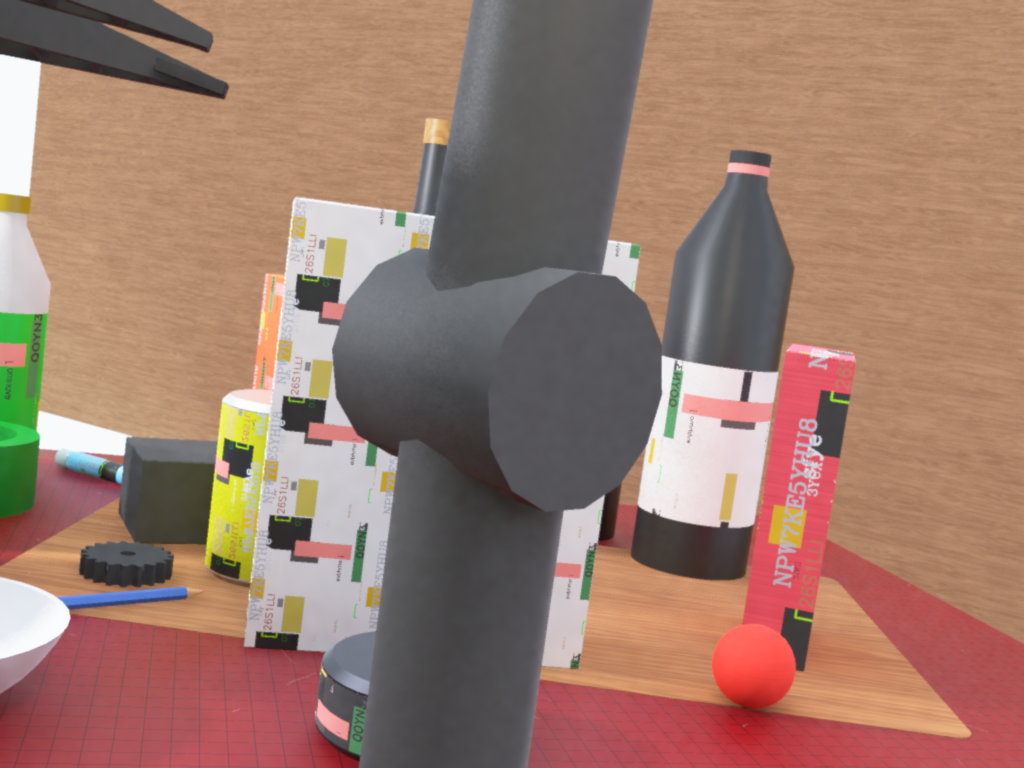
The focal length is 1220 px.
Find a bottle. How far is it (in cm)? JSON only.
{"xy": [716, 383], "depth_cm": 86.8}
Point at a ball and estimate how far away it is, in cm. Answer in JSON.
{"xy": [753, 666], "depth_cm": 61.3}
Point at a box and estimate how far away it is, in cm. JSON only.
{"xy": [167, 489], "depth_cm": 78.3}
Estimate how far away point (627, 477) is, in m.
4.262
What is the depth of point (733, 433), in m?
0.873
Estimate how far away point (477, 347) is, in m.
0.322
